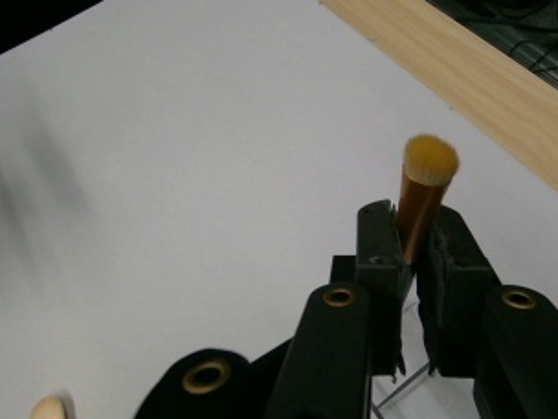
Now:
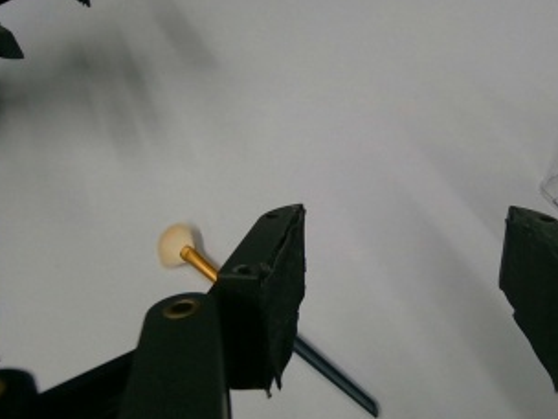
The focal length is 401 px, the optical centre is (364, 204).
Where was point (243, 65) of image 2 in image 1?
[113, 207]
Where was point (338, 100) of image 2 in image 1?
[199, 252]
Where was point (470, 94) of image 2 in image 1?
[310, 249]
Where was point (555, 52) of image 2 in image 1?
hidden
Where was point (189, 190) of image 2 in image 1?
[62, 350]
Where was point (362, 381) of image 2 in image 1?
out of view
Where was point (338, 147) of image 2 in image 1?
[197, 305]
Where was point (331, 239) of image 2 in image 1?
hidden
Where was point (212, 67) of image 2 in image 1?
[83, 208]
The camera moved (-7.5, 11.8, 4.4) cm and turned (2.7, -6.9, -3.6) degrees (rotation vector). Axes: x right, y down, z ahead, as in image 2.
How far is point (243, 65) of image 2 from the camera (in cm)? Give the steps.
Same point in image 1: (113, 207)
Lens distortion: small
Without the rotation = (113, 207) rotated by (-2.7, 6.9, 3.6) degrees = (175, 212)
Parallax in y = 212 - 65 = 147 px
Pixels from centre = 212 - 204 = 8 px
Depth = (focal length * move down - pixels from centre * move ahead) / parallax = (401 * 11.8 - 8 * 4.4) / 147 = (4731.8 - 35.2) / 147 = 4696.6 / 147 = 31.9 cm
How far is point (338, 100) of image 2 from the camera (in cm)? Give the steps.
Same point in image 1: (199, 252)
Lens distortion: small
Without the rotation = (199, 252) rotated by (-2.7, 6.9, 3.6) degrees = (249, 260)
Parallax in y = 260 - 100 = 160 px
Pixels from centre = 260 - 204 = 56 px
Depth = (focal length * move down - pixels from centre * move ahead) / parallax = (401 * 11.8 - 56 * 4.4) / 160 = (4731.8 - 246.4) / 160 = 4485.4 / 160 = 28.0 cm
